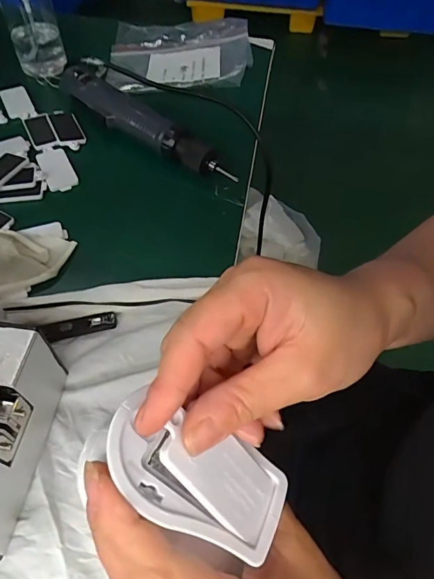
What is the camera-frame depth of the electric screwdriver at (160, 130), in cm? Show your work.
Edges: (63, 72), (236, 182)
Actual size parallel to the image plane ≈ 23.7 cm
Size in the image = √((236 − 63)² + (182 − 72)²) = 205 px
Focal length ≈ 410 px
Depth = focal length × actual size ÷ size in the image = 410 × 23.7 ÷ 205 = 47.4 cm
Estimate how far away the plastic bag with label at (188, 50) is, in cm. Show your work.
Edges: (110, 58), (252, 52)
Actual size parallel to the image plane ≈ 20.2 cm
Size in the image = √((252 − 110)² + (58 − 52)²) = 142 px
Depth = focal length × actual size ÷ size in the image = 410 × 20.2 ÷ 142 = 58.3 cm
